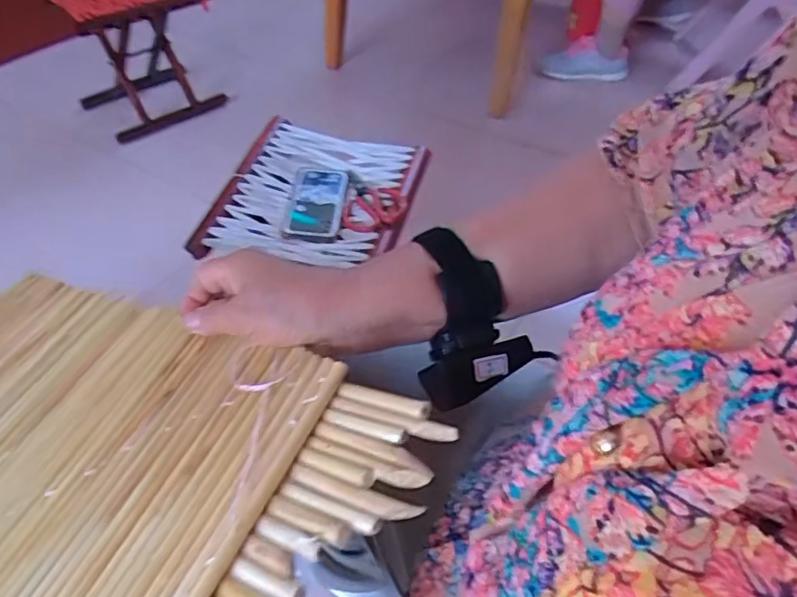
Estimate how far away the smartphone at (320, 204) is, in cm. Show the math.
Opposite edges: (323, 168), (310, 239)
Actual size across the view ≈ 10.5 cm
Size in pixels = √((323 - 310)² + (239 - 168)²) = 72 px
Focal length ≈ 580 px
Depth = focal length · actual size / size in pixels = 580 · 10.5 / 72 = 84.6 cm
